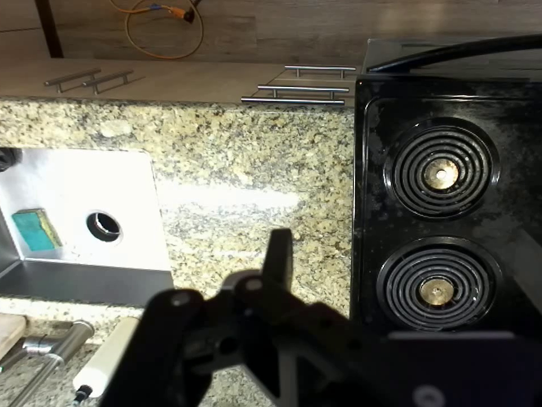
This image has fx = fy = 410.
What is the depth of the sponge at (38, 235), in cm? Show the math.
Actual size: about 11.8 cm
Edge pixels: (24, 210), (47, 250)
Apparent size = sqrt((47 - 24)^2 + (250 - 210)^2) = 46 px
Distance from the camera = focal length * actual size / apparent size = 410 * 11.8 / 46 = 105.2 cm
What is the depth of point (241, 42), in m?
1.516
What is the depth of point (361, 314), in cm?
84.6
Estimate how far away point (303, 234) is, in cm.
83.2
